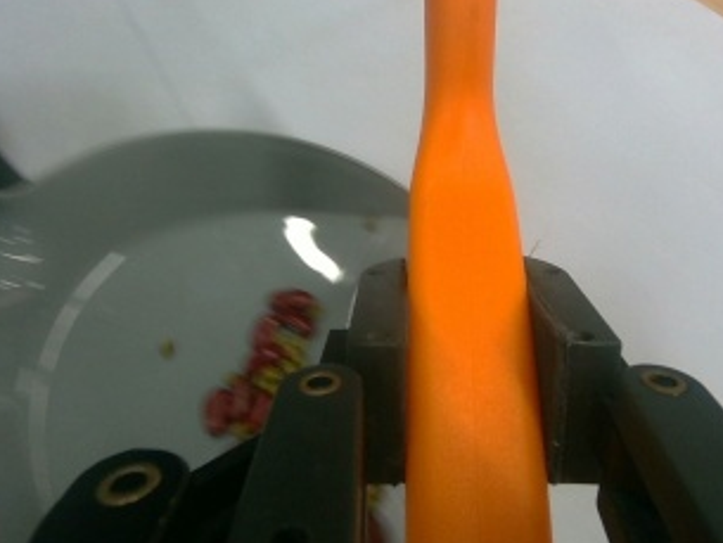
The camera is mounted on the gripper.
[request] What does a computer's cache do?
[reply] It stores frequently used data so that it can be accessed faster.
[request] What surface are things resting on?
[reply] A plain white surface.
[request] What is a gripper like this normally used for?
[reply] It is used for grasping and holding objects.
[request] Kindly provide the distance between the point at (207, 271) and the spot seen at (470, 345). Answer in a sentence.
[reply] I get 6.3 inches.
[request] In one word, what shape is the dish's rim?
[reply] Round
